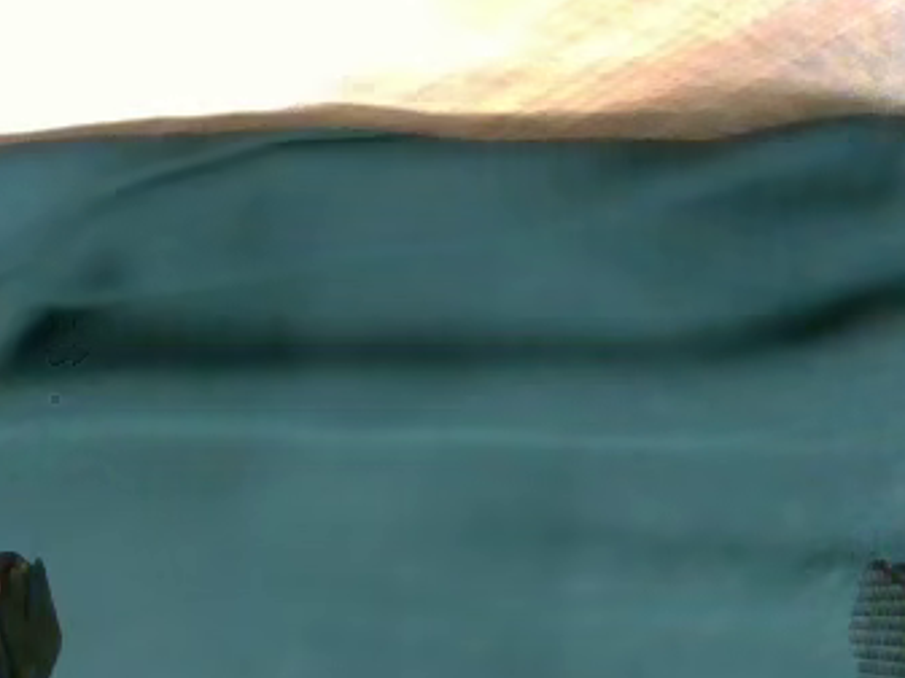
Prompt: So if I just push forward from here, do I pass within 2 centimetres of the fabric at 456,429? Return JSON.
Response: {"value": false}

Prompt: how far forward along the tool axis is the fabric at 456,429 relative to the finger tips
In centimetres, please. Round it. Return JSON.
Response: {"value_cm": 8}

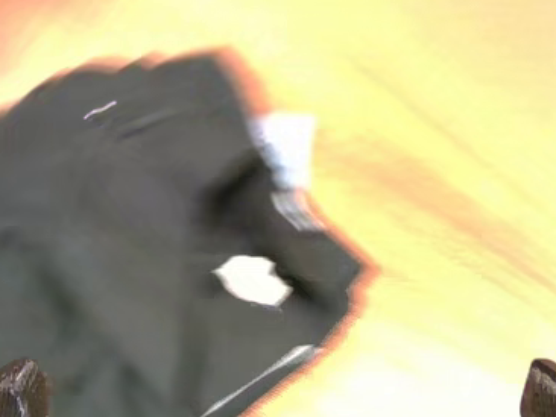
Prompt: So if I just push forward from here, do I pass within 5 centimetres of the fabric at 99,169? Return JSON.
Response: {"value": false}

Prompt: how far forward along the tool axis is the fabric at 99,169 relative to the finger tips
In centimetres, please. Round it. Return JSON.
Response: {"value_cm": 17}

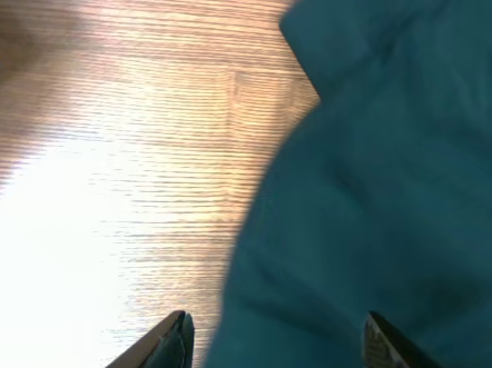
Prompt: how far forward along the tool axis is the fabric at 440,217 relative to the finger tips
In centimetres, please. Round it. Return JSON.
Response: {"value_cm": 13}

